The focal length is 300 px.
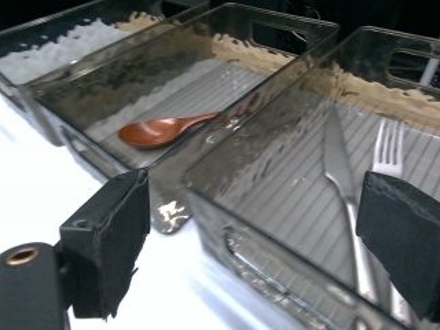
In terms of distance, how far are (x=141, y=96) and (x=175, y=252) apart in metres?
0.203

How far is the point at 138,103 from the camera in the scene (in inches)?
13.78

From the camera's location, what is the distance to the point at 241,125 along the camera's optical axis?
0.215 m

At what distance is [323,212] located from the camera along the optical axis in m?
0.234

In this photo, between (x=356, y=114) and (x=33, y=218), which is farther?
(x=356, y=114)

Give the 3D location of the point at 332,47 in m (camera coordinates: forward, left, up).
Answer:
(0.298, -0.113, 0.118)

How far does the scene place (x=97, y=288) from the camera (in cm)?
6.5

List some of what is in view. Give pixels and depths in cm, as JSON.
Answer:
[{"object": "red-brown spoon", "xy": [168, 127], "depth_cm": 30.2}, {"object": "fork", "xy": [388, 146], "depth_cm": 27.2}, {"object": "knife", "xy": [341, 165], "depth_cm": 26.4}]

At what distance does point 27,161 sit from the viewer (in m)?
0.315

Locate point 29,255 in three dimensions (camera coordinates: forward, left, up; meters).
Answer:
(0.061, 0.039, -0.018)

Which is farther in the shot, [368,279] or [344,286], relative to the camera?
[368,279]

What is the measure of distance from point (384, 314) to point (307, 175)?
158 mm

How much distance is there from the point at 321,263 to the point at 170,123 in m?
0.192

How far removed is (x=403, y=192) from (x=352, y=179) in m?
0.184

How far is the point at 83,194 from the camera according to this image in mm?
272

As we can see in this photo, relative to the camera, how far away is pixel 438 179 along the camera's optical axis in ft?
0.803

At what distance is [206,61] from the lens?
0.409m

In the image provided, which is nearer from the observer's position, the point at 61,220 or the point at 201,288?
the point at 201,288
